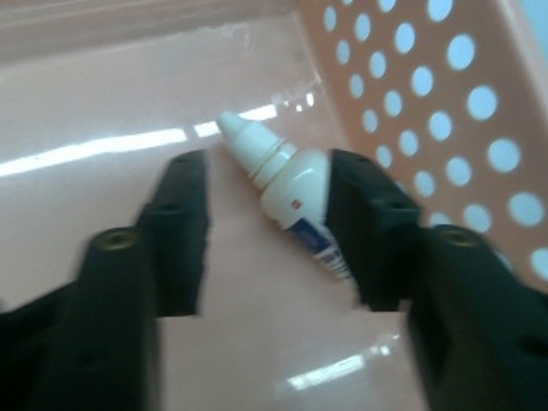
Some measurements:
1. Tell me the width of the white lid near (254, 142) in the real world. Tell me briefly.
I'd put it at 1.6 centimeters.
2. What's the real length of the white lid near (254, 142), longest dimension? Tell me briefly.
Somewhere around 3.3 centimeters.
